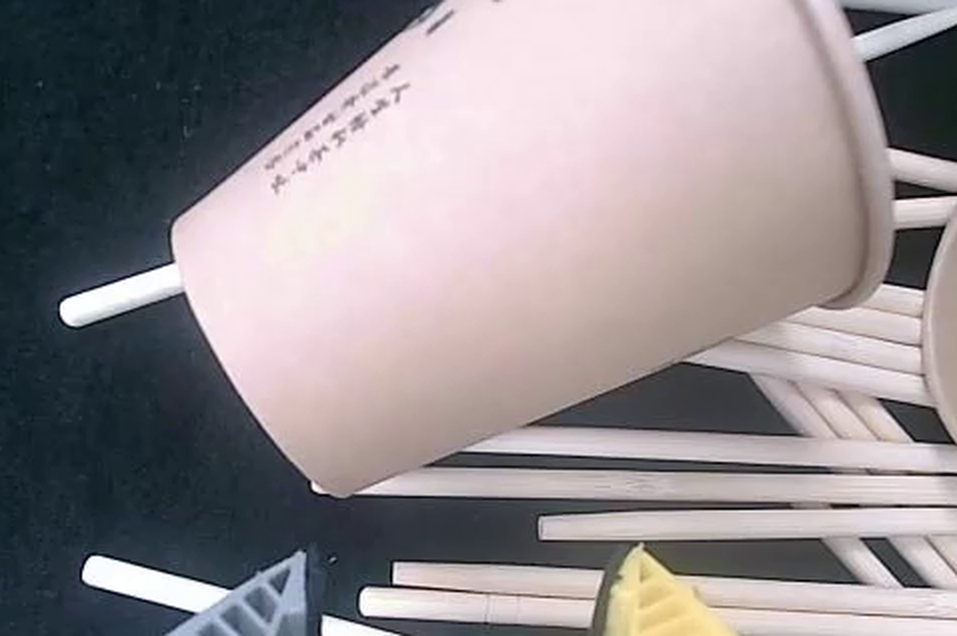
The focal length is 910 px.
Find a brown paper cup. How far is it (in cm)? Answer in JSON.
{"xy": [579, 183], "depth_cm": 11.9}
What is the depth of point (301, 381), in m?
0.136
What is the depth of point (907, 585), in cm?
18.3
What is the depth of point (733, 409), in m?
0.185
